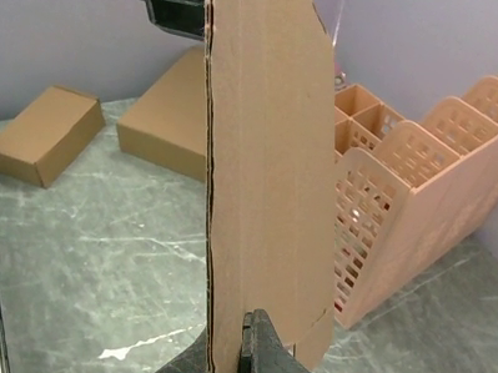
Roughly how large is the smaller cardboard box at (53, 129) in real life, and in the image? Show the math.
Physical size ≈ 19.2 cm
Endpoints: (8, 175), (88, 95)
Apparent size = √((88 − 8)² + (175 − 95)²) = 113 px
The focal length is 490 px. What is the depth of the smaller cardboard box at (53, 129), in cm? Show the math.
Depth = focal length × physical size / apparent size = 490 × 19.2 / 113 = 83.3 cm
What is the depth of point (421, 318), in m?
0.703
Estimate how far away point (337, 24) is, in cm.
103.8
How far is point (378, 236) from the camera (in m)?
0.530
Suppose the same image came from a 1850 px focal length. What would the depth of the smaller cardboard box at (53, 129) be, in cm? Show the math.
Depth = focal length × physical size / apparent size = 1850 × 19.2 / 113 = 314.3 cm
